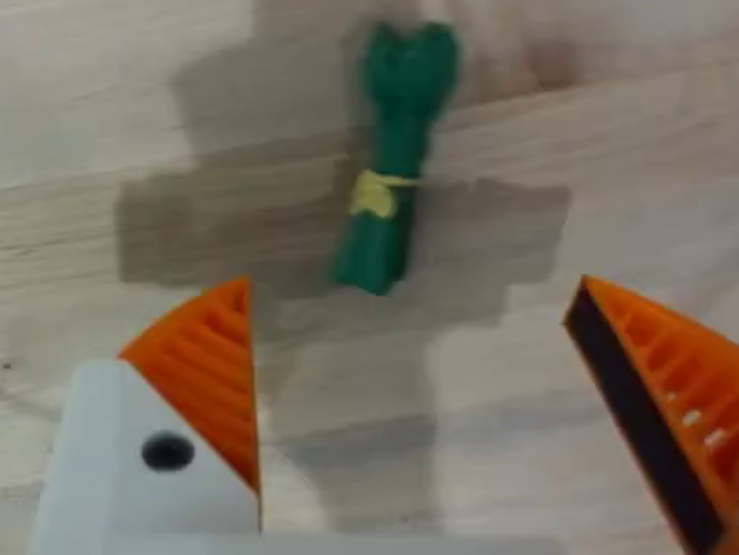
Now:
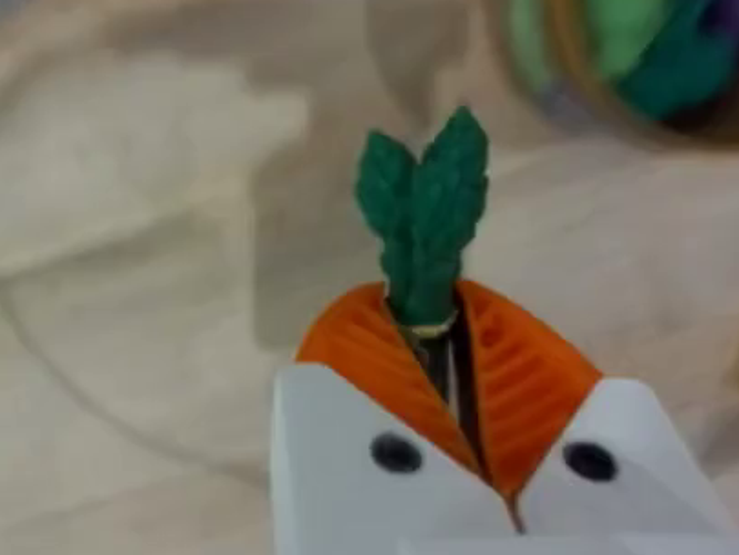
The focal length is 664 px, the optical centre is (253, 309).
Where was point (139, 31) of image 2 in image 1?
out of view
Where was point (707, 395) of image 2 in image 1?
out of view
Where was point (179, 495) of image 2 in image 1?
[102, 169]
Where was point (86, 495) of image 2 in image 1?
out of view
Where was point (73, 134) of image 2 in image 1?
out of view
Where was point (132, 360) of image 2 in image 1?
out of view
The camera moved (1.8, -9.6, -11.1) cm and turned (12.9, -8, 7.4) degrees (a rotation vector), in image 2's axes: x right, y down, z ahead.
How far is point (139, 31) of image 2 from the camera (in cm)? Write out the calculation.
Same point in image 1: out of view, so can't triangulate
Estimated depth: about 34.7 cm
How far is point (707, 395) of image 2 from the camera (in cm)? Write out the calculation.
Same point in image 1: out of view, so can't triangulate
Estimated depth: about 36.4 cm
